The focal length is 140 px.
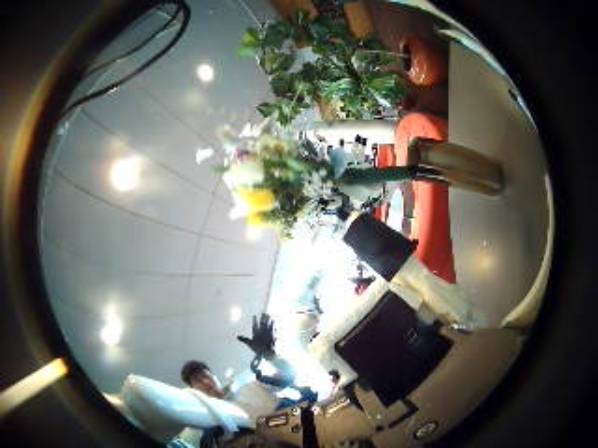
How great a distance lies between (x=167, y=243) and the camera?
52.89 inches

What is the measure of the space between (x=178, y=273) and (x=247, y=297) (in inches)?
69.71

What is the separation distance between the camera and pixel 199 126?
1572mm

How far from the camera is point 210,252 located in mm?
1992

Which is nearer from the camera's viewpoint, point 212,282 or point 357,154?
point 357,154

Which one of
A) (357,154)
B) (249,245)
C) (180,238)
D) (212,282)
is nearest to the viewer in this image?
(357,154)

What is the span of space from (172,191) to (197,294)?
1.497m

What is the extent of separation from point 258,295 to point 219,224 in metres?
2.122

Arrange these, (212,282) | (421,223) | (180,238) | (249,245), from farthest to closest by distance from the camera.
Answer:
1. (249,245)
2. (212,282)
3. (180,238)
4. (421,223)

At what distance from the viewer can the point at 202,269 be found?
72.64 inches

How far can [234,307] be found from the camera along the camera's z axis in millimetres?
2418

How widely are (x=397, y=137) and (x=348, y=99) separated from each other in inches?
75.05

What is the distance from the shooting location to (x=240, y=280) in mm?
2621

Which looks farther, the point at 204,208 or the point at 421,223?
the point at 204,208

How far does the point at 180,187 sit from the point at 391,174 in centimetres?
211.5

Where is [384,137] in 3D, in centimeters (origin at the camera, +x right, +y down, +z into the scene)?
(183.8, -173.0, 235.0)

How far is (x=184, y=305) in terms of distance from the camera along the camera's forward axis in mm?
1455

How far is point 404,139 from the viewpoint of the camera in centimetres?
156.2

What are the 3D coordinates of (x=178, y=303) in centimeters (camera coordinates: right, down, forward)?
(-157.4, 111.8, 137.5)

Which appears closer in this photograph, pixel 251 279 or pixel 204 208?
pixel 204 208

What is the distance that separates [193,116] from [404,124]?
3.057 meters

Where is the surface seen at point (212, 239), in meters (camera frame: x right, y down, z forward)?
(-1.303, 0.301, 2.025)

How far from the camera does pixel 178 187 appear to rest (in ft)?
4.807
